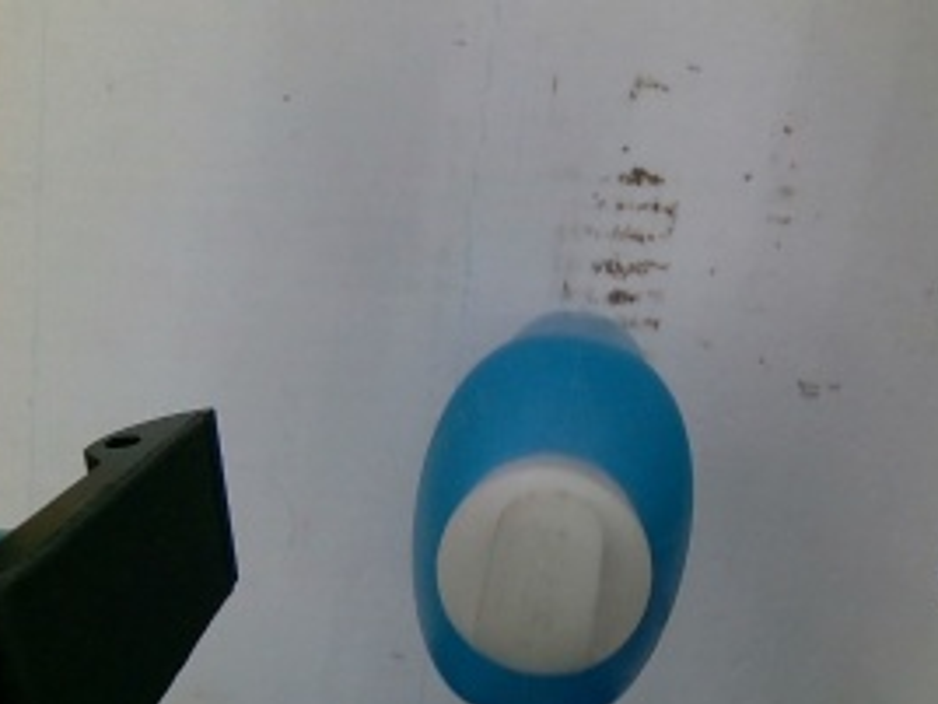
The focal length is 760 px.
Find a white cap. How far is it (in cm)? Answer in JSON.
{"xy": [544, 551], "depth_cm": 12.3}
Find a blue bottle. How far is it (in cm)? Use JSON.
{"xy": [554, 485], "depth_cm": 12.2}
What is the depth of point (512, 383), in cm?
14.3
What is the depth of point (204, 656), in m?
0.33
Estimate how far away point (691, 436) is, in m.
0.30
